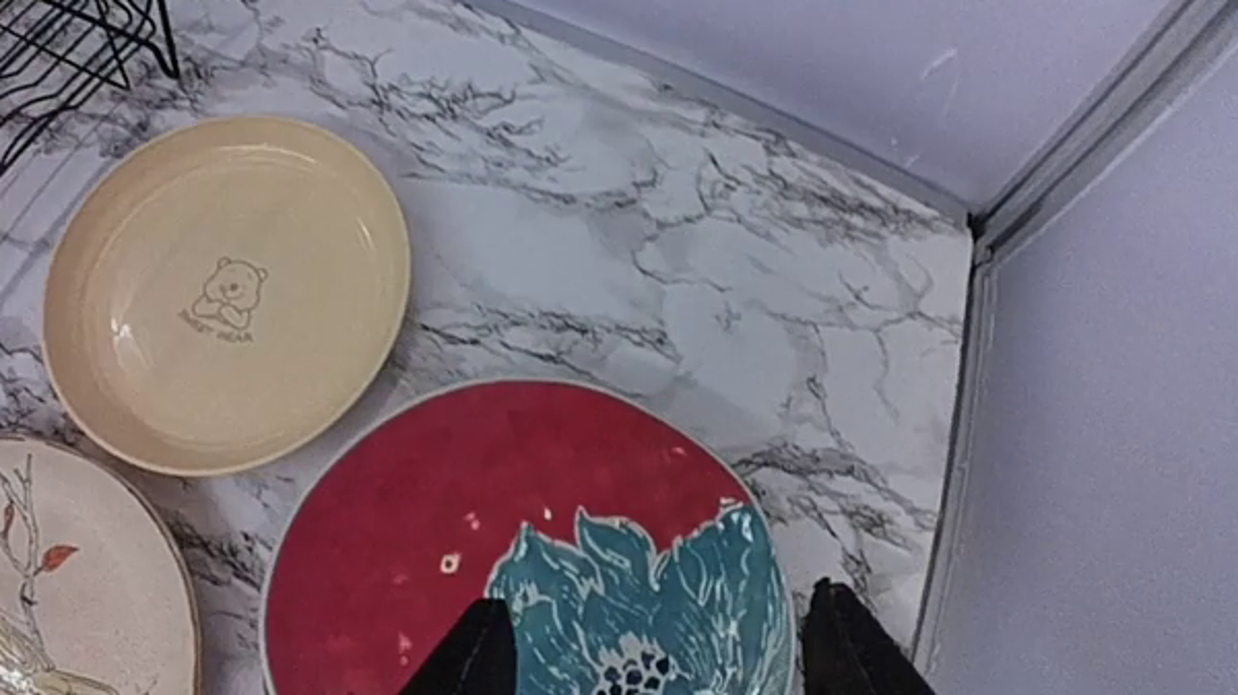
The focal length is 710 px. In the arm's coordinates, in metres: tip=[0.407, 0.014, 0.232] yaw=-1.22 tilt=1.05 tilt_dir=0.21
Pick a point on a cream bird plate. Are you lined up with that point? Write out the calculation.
Cream bird plate: at (98, 615)
Spot straight below the gripper: (532, 652)
Gap right in the picture ≈ -0.195 m
Gap up in the picture ≈ -0.016 m (as if seen from straight overhead; perspective puts the point's pixel above the landing spot)
Picture right, in the arm's axes = (cos(yaw), sin(yaw)) = (cos(-1.22), sin(-1.22)) = (0.344, -0.939)
Picture up, in the arm's axes = (-sin(yaw), cos(yaw)) = (0.939, 0.344)
Move = gap right × picture right + gap up × picture up = -0.195 × (0.344, -0.939) + (-0.016) × (0.939, 0.344) = (-0.082, 0.178) m
Goal = tip + move = (0.407, 0.014) + (-0.082, 0.178) = (0.325, 0.192) m
Distance to move = √((-0.082)² + 0.178²) = 0.196 m
Lined up (within 0.02 m)? 0.196 ≥ 0.02, so no
